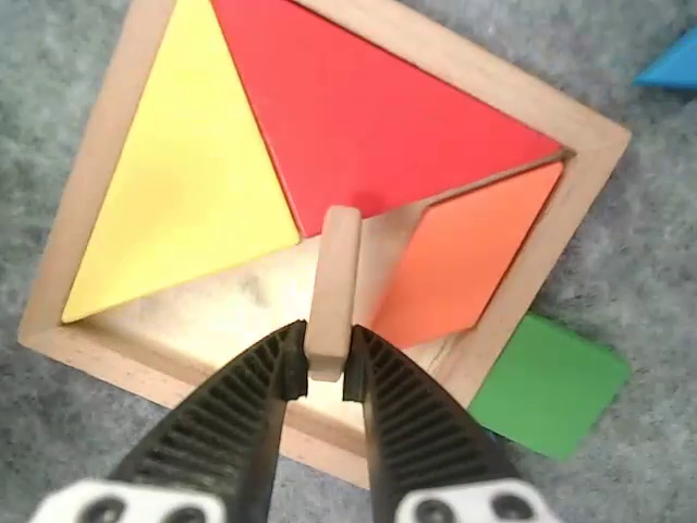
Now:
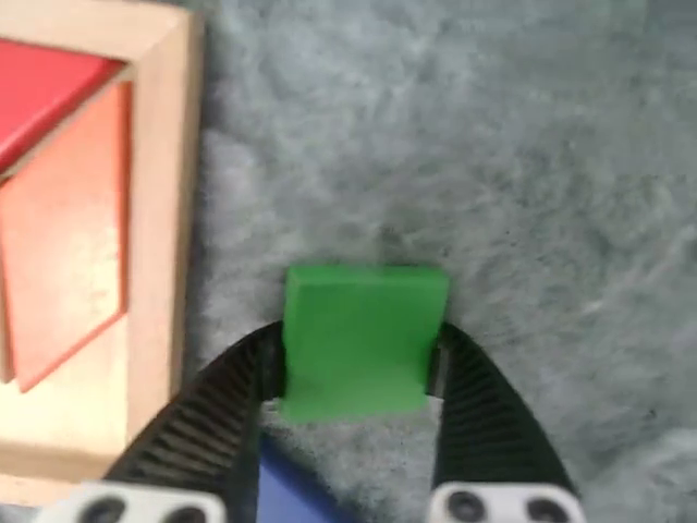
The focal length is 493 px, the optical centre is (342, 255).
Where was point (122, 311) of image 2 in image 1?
[470, 325]
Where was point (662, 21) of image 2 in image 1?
out of view
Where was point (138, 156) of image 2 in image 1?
[548, 218]
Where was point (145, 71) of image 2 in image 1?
[581, 163]
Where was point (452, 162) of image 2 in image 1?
out of view
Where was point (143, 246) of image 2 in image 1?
[514, 282]
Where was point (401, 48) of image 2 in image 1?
out of view
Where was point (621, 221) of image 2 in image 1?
out of view
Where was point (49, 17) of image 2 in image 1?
[537, 106]
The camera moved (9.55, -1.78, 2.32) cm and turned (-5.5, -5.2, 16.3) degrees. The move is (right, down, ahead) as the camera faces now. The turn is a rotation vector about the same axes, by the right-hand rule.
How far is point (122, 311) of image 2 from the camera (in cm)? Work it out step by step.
Same point in image 1: (470, 325)
Lens distortion: small
Corrected for the turn = (470, 325) rotated by (5.5, 5.2, -16.3) degrees = (526, 233)
Parallax in x = 526 − 122 = 404 px
Pixels from centre = 526 − 342 = 184 px
Depth = (focal length × move right − pixels from centre × move ahead) / parallax = (493 × 9.55 − 184 × 2.32) / 404 = (4708.15 − 426.88) / 404 = 4281.27 / 404 = 10.6 cm
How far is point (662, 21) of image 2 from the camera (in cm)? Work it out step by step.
Same point in image 1: out of view, so can't triangulate
Depth ≈ 9.3 cm
